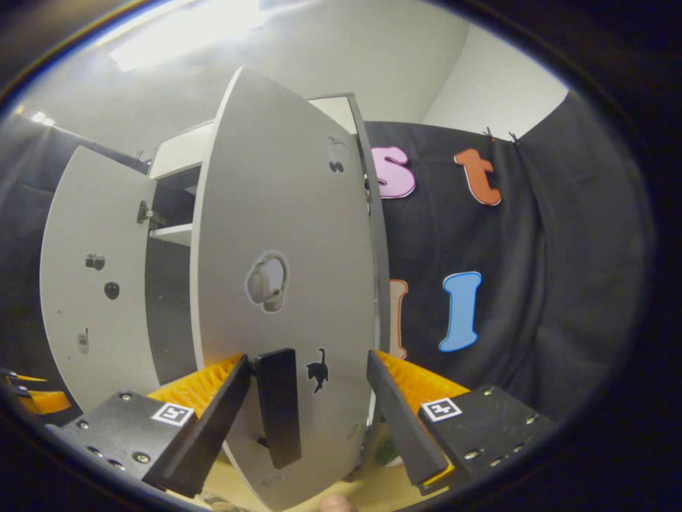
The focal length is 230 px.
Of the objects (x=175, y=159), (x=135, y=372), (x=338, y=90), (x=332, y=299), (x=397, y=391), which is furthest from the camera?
(x=338, y=90)

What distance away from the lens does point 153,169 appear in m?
0.401

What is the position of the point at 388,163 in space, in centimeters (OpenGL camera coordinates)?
(18.1, 37.0, -74.2)

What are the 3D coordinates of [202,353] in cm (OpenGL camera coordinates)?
(-8.4, -7.0, -11.1)

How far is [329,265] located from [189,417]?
0.654 ft

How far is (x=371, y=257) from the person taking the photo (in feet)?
1.046

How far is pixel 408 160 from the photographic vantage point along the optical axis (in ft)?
2.436

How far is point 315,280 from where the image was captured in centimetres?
21.6

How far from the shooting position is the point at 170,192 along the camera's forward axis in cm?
46.2

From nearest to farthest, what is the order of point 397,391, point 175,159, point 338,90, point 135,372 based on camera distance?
point 397,391
point 135,372
point 175,159
point 338,90

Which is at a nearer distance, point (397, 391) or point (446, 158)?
point (397, 391)

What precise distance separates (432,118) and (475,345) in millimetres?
2259

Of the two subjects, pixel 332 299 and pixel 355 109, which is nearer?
pixel 332 299

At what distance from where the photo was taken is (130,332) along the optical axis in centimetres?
30.3

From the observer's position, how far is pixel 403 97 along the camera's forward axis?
1636 mm

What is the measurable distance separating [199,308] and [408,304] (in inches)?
25.41

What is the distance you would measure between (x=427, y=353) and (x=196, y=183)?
891mm

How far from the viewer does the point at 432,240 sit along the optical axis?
697mm

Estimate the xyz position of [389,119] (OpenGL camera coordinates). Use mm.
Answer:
(584, 1629, -2010)

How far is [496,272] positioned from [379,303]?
620 mm

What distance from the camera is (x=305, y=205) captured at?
0.218m

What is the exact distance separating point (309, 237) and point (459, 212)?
0.675m

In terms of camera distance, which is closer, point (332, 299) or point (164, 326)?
point (332, 299)
